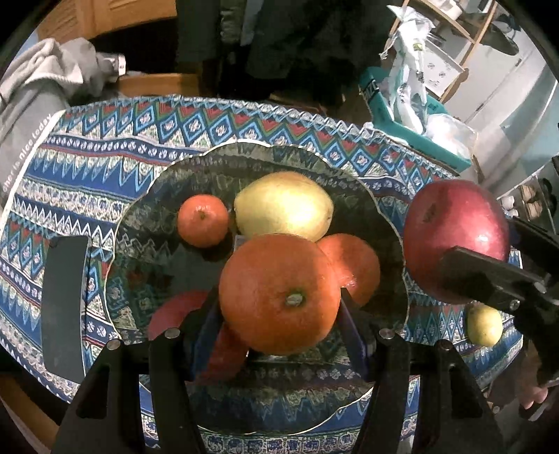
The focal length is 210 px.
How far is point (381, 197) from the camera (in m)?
0.22
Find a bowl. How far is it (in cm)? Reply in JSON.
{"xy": [140, 224], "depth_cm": 17.1}
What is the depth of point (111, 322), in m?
0.11
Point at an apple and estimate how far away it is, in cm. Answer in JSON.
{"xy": [454, 241], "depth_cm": 6.8}
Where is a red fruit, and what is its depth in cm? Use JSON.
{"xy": [175, 311], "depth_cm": 10.9}
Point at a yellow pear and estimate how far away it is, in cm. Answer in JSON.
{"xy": [283, 206], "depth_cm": 15.6}
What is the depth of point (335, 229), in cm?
19.2
